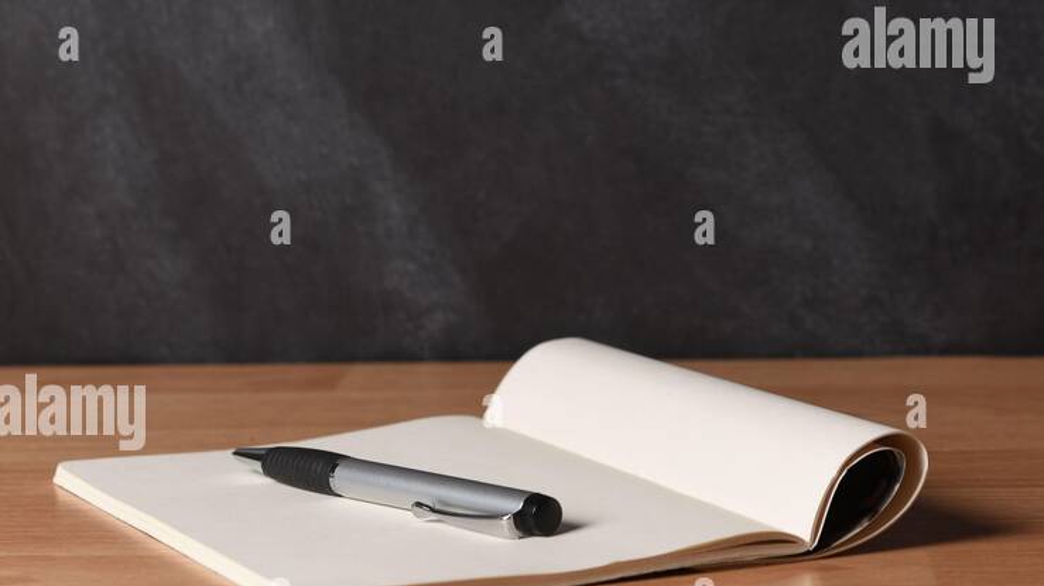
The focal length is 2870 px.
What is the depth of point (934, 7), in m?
1.474
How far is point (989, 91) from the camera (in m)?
1.479
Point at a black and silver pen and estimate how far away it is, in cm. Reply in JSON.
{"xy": [411, 490], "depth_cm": 110.0}
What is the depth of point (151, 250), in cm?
146.5
